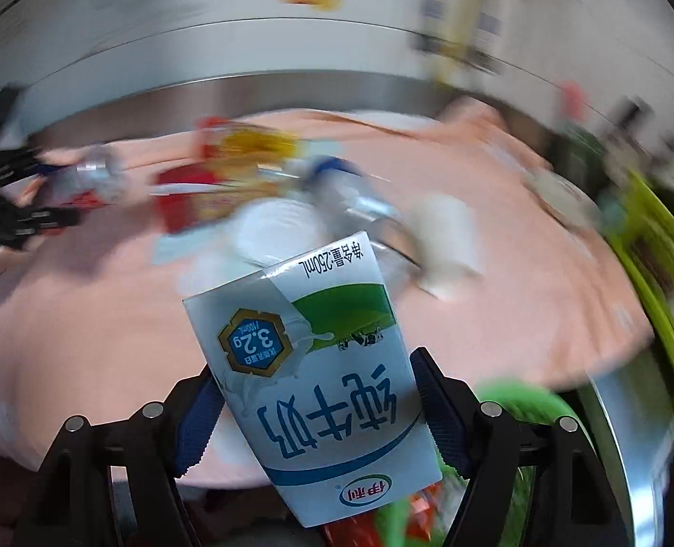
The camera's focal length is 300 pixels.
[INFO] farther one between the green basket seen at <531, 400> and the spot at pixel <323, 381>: the green basket seen at <531, 400>
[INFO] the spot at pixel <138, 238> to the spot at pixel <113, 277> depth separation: 4.0 cm
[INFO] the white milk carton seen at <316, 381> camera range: 8.8 cm
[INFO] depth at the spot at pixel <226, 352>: 8.4 cm
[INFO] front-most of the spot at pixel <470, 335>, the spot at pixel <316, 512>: the spot at pixel <316, 512>
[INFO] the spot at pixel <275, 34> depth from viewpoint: 38.2 cm
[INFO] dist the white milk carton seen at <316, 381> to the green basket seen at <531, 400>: 29.4 cm
